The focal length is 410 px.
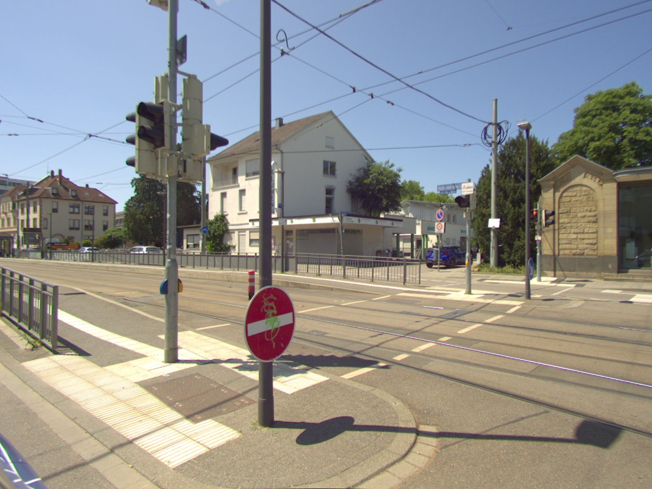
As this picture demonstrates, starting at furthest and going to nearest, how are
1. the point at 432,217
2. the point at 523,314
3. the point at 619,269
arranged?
the point at 432,217 > the point at 619,269 > the point at 523,314

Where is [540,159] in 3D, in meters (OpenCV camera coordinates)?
(11.01, -4.23, 21.00)

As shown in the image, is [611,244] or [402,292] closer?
[402,292]

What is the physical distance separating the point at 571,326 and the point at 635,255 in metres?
13.0

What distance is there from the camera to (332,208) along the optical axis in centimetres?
3881

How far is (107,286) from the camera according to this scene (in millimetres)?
15955

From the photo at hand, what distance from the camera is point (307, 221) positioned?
30.0 m

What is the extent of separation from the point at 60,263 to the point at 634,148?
148ft

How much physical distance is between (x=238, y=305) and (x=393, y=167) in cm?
3174

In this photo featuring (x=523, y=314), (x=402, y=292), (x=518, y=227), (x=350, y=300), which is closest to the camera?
(x=523, y=314)

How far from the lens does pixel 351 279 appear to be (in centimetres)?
1673

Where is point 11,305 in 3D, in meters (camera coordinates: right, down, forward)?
(-5.67, 1.07, 7.28)

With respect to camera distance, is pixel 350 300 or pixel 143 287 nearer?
pixel 350 300

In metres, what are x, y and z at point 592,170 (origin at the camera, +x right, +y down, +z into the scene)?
(11.68, -3.14, 17.93)

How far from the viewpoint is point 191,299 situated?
11893 mm

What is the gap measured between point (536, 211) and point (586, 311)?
12.8 meters

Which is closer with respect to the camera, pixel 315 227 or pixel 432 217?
pixel 315 227

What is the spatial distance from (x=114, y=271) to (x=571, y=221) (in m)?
24.7

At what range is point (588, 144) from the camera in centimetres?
3199

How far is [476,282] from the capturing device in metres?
17.9

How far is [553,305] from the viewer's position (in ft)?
32.9

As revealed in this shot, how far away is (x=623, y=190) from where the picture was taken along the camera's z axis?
57.8ft

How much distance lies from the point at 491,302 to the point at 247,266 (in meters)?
13.1
